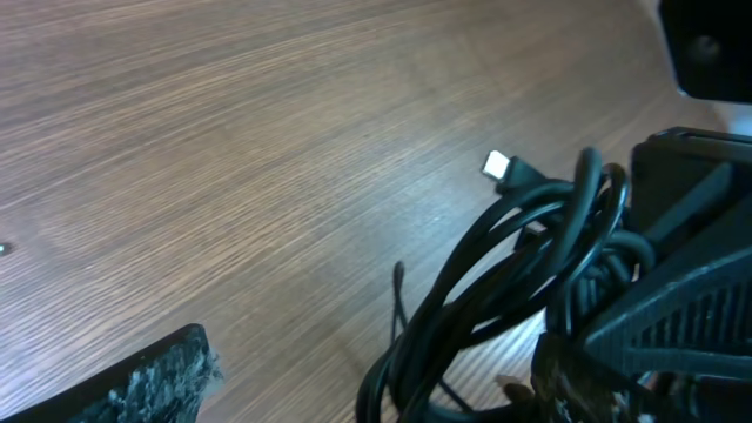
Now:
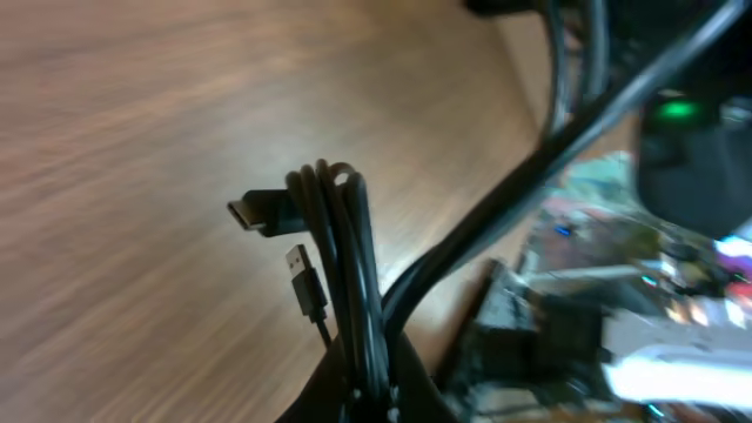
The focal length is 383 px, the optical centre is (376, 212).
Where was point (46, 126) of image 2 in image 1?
[318, 189]
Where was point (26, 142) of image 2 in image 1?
[309, 201]
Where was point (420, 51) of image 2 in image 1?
[581, 92]
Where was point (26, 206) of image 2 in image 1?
[311, 243]
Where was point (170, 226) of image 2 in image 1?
[393, 258]
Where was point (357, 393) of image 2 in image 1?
on the gripper
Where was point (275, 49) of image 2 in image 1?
[456, 114]
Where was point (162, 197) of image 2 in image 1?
[386, 237]
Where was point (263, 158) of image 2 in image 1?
[454, 202]
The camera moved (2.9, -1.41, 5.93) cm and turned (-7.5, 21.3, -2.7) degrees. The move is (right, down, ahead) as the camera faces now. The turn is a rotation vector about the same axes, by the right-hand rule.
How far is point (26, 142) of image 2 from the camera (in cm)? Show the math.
Same point in image 1: (309, 201)
Lens distortion: small
With the camera's turn undone = (309, 201) rotated by (7.5, -21.3, 2.7) degrees = (143, 137)
Disparity in x = 143 - 26 = 117 px
Pixels from centre = 143 - 376 = -233 px
Depth = (focal length · move right - pixels from centre · move ahead) / disparity = (383 · 2.9 - (-233) · 5.93) / 117 = (1110.7 - (-1381.69)) / 117 = 2492.39 / 117 = 21.3 cm
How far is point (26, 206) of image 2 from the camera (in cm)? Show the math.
Same point in image 1: (311, 243)
Lens distortion: small
With the camera's turn undone = (311, 243) rotated by (7.5, -21.3, 2.7) degrees = (146, 186)
Disparity in x = 146 - 26 = 120 px
Pixels from centre = 146 - 376 = -230 px
Depth = (focal length · move right - pixels from centre · move ahead) / disparity = (383 · 2.9 - (-230) · 5.93) / 120 = (1110.7 - (-1363.9)) / 120 = 2474.6 / 120 = 20.6 cm
